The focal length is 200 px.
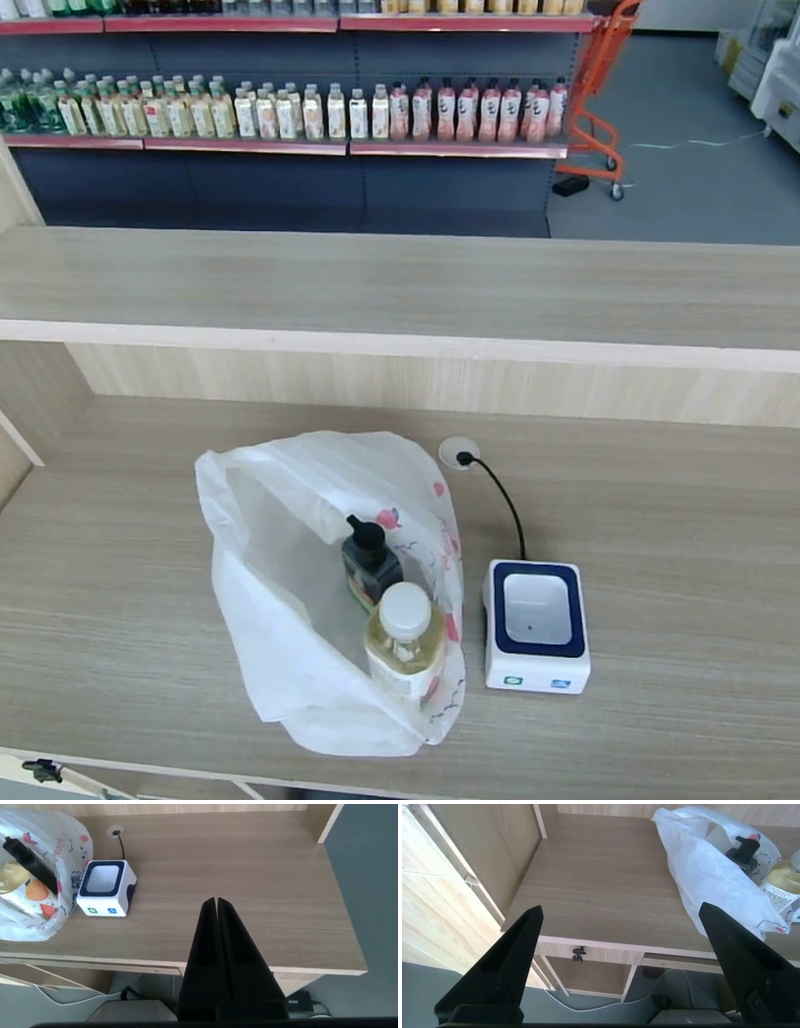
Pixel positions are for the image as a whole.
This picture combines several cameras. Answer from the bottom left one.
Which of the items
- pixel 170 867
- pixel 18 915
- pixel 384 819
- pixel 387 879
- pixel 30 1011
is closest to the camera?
pixel 18 915

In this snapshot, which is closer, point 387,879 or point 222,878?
point 222,878

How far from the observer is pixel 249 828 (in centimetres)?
57.5

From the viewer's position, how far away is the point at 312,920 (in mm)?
410

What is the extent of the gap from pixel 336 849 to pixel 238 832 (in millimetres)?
1388

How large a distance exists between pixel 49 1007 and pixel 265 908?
121.1 centimetres

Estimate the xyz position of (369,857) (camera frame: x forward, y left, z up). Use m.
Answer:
(1.492, -1.275, 0.432)

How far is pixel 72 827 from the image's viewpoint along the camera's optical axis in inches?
19.87

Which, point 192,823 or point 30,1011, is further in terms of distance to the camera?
point 30,1011

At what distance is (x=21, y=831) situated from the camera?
41.7 centimetres

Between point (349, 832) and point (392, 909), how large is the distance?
756 millimetres

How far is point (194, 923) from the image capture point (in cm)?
42.5

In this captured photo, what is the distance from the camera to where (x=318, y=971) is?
14.71 inches

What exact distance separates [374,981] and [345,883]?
665 mm

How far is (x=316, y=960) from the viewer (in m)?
0.37

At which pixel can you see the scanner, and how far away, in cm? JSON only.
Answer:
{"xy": [106, 888], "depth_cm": 41.7}

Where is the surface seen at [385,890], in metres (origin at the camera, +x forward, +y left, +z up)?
(1.323, -1.236, 0.163)

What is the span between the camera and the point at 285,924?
1.345 ft
